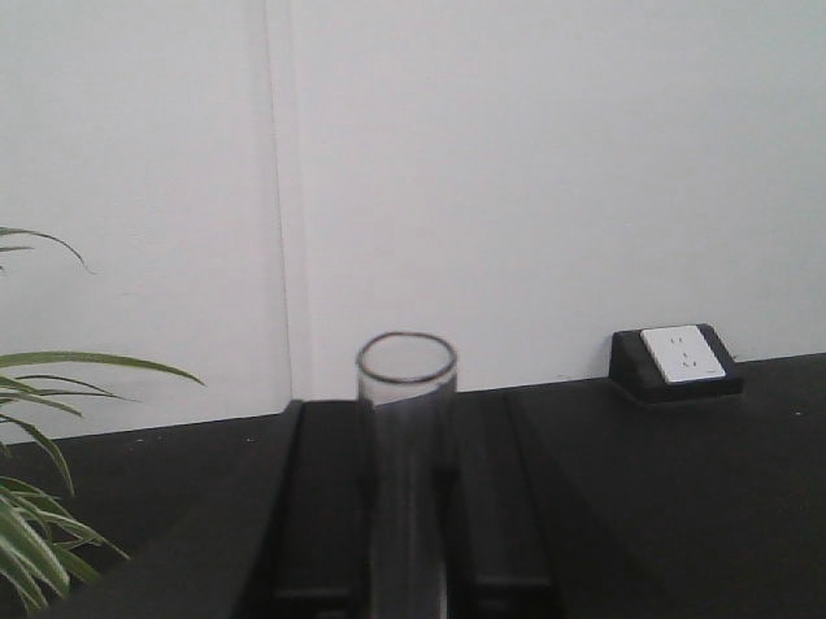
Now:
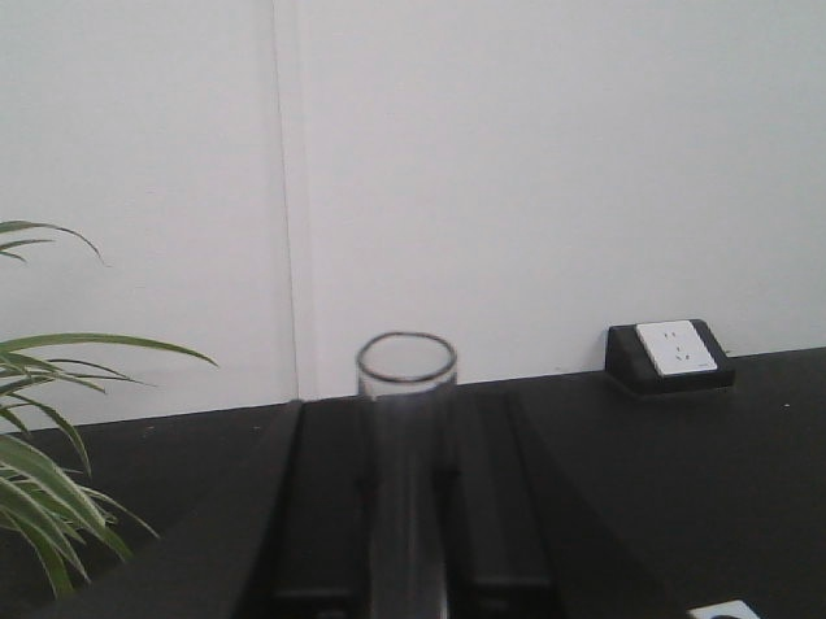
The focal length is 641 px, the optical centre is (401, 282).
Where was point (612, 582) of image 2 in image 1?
on the gripper
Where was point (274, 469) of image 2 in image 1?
on the gripper
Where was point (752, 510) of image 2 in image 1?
[767, 527]
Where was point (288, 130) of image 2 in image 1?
[280, 130]
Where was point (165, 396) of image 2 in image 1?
[153, 407]
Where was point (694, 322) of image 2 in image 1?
[701, 327]
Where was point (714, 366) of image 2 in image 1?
[722, 373]
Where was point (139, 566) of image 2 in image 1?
on the gripper
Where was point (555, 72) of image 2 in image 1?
[557, 68]
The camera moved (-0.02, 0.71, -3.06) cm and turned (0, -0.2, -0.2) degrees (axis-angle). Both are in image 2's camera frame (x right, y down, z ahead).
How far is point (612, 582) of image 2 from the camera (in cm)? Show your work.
Match in image 1: it moves with the camera, so can't triangulate
Estimated depth: about 7.2 cm
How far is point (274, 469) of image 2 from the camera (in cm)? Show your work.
Match in image 1: it moves with the camera, so can't triangulate
Estimated depth: about 9.3 cm
